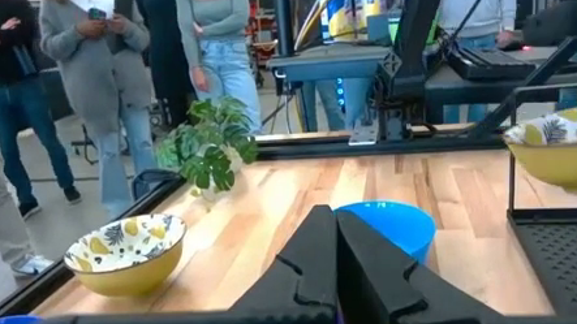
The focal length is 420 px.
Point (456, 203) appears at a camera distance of 22 inches.
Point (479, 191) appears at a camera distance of 23 inches.
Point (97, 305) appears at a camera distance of 17 inches.
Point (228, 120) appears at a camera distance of 27 inches.
